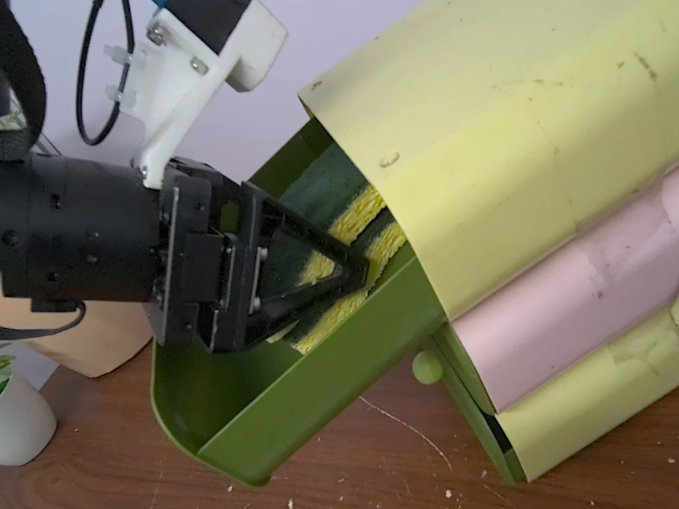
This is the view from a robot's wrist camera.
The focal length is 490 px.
**Question:** Can you measure the spot at pixel (x=437, y=83) to the spot at pixel (x=173, y=285), in cm?
**Answer:** 14.4

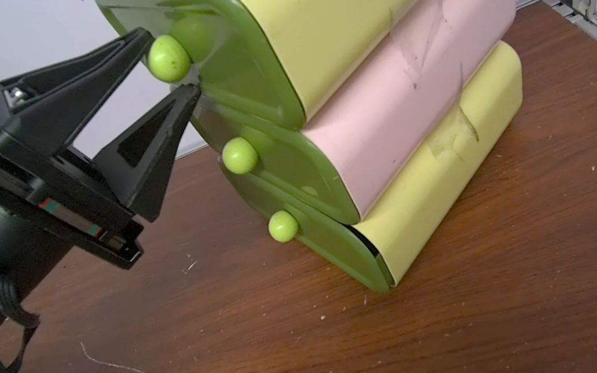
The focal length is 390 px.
**Question:** Can you measure the spot at pixel (x=365, y=267) to the spot at pixel (x=520, y=169), in cm?
**Answer:** 16.6

